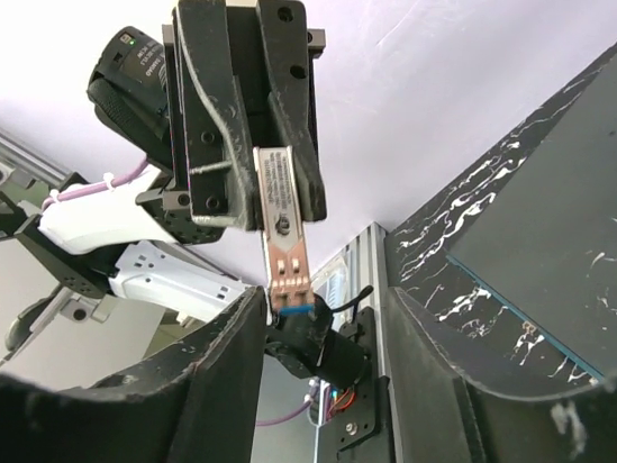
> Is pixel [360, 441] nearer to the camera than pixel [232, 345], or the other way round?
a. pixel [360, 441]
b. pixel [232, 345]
b
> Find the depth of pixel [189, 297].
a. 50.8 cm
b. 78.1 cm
a
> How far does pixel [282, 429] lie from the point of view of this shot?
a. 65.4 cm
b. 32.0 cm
a
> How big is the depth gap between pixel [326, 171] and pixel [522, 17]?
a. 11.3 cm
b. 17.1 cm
b
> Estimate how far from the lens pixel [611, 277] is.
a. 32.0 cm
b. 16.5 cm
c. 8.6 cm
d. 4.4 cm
a
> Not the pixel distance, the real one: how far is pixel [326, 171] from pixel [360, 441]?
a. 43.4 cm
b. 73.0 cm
a
